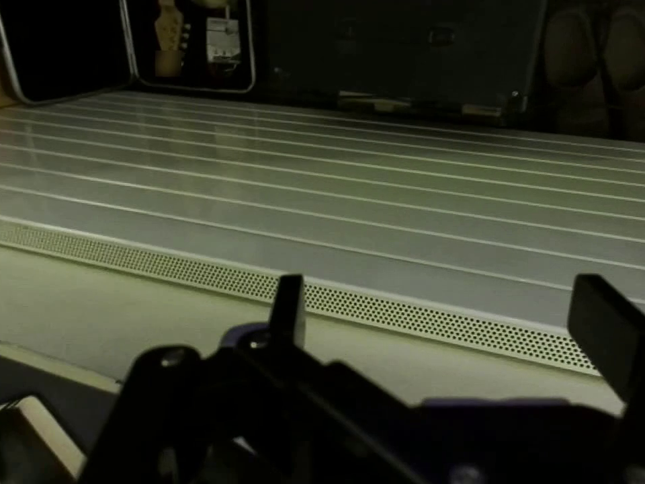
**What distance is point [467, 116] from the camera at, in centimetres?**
110

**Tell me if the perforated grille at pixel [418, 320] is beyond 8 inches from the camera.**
Yes.

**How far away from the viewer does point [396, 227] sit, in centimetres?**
60

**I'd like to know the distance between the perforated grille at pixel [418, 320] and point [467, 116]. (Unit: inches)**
30

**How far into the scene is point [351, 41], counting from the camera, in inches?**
34

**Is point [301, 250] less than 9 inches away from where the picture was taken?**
No.

